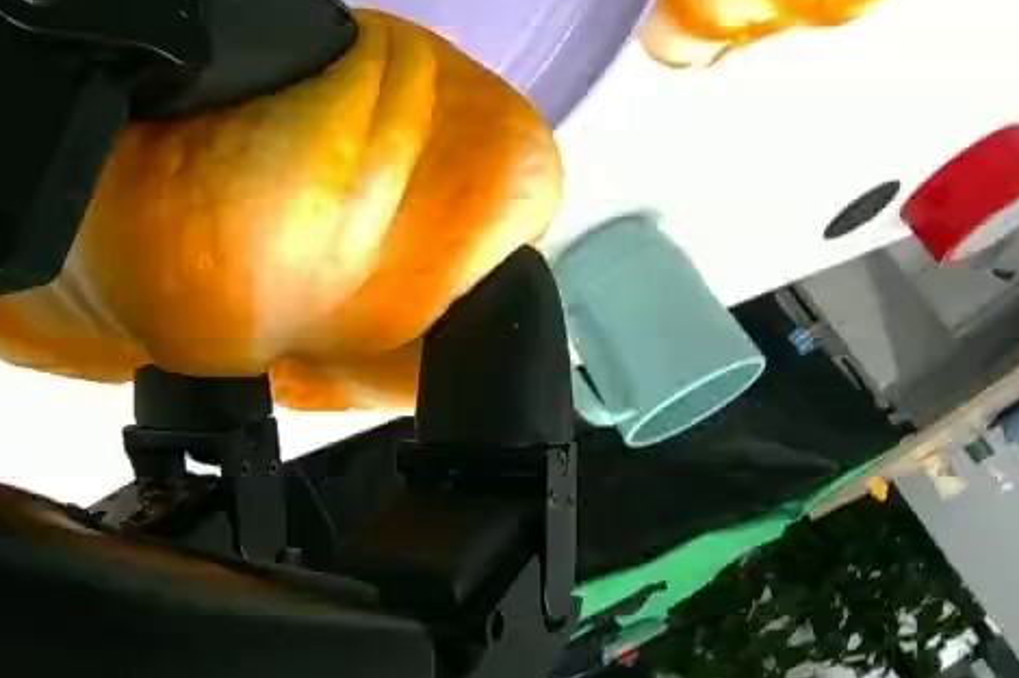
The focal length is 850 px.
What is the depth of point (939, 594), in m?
3.76
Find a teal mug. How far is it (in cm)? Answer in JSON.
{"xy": [662, 351], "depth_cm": 39.5}
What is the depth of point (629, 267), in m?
0.41
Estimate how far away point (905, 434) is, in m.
1.04
